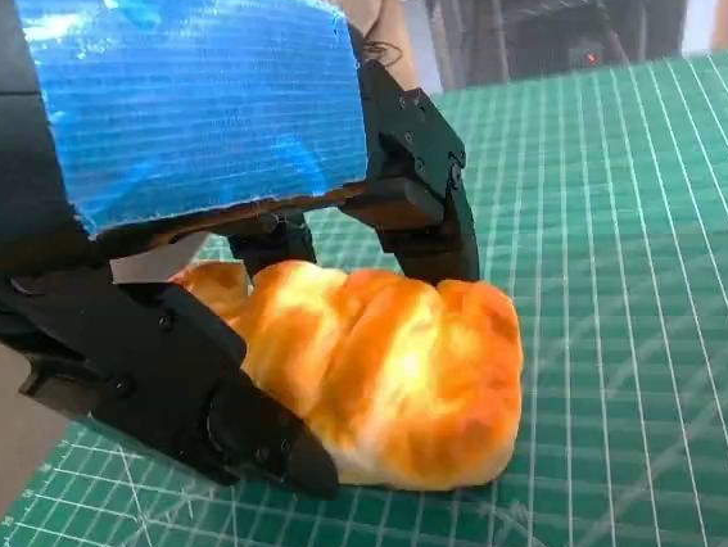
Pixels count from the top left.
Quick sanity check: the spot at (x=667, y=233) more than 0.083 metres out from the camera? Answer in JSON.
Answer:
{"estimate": true}
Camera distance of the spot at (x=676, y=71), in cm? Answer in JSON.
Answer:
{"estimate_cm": 27.3}
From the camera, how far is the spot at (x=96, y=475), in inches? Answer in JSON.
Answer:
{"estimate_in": 6.9}
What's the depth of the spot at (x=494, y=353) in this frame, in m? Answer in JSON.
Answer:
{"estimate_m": 0.123}
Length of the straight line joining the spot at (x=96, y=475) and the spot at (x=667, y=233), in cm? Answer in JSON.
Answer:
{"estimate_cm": 22.4}
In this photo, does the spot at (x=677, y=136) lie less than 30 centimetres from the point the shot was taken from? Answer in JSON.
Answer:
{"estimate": true}
